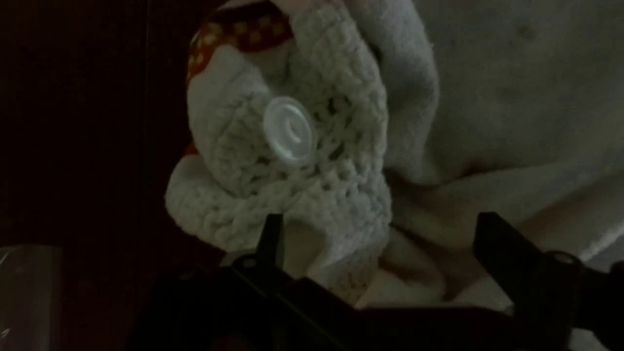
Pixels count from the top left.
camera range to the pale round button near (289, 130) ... 16.1 centimeters.
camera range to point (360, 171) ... 16.3 centimeters.
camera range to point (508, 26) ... 19.1 centimeters.
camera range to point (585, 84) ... 19.0 centimeters.
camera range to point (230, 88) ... 16.5 centimeters.
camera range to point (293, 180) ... 16.5 centimeters.
